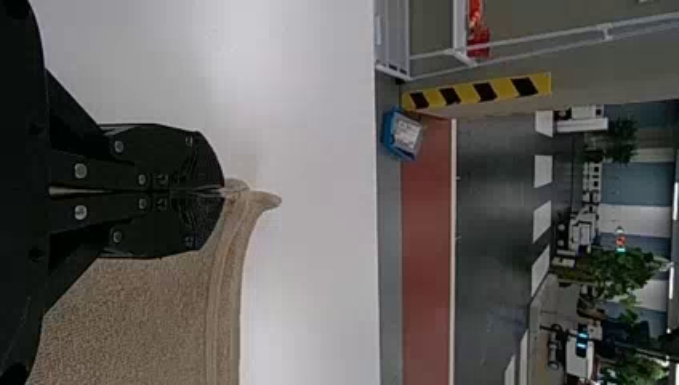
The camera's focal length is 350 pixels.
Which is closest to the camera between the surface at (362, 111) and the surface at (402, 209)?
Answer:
the surface at (362, 111)
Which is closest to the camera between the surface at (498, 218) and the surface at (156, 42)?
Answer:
the surface at (156, 42)
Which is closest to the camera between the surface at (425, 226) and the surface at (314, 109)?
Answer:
the surface at (314, 109)
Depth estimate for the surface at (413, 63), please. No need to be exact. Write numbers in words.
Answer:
two hundred centimetres
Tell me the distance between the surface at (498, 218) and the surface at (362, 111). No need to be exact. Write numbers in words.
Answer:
four hundred six centimetres
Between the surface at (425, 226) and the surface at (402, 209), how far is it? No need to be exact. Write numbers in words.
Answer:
thirty-six centimetres
